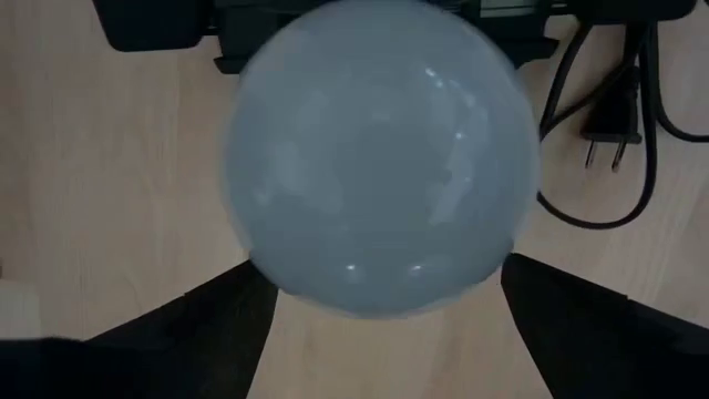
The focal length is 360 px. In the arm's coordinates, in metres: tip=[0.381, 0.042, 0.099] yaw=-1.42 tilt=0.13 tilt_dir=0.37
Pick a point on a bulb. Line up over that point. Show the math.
Bulb: pixel (382, 161)
Spot straight below the gripper: (392, 263)
Error right in the picture ≈ -0.005 m
Error up in the picture ≈ 0.034 m
Picture right, in the arm's axes = (cos(yaw), sin(yaw)) = (cos(-1.42), sin(-1.42)) = (0.150, -0.989)
Picture up, in the arm's axes = (-sin(yaw), cos(yaw)) = (0.989, 0.150)
Move = error right × picture right + error up × picture up = -0.005 × (0.150, -0.989) + 0.034 × (0.989, 0.150) = (0.033, 0.010) m
Goal = tip + move = (0.381, 0.042) + (0.033, 0.010) = (0.414, 0.052) m
Length of the move = √(0.033² + 0.010²) = 0.034 m
Lined up before moving (within 0.02 m)? 0.034 ≥ 0.02, so no
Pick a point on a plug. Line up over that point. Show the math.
Plug: pixel (612, 122)
Spot straight below the gripper: (392, 263)
Error right in the picture ≈ 0.122 m
Error up in the picture ≈ 0.040 m
Picture right, in the arm's axes = (cos(yaw), sin(yaw)) = (cos(-1.42), sin(-1.42)) = (0.150, -0.989)
Picture up, in the arm's axes = (-sin(yaw), cos(yaw)) = (0.989, 0.150)
Move = error right × picture right + error up × picture up = 0.122 × (0.150, -0.989) + 0.040 × (0.989, 0.150) = (0.058, -0.115) m
Goal = tip + move = (0.381, 0.042) + (0.058, -0.115) = (0.439, -0.073) m
Length of the move = √(0.058² + (-0.115)²) = 0.129 m
Lined up before moving (within 0.02 m)? 0.129 ≥ 0.02, so no
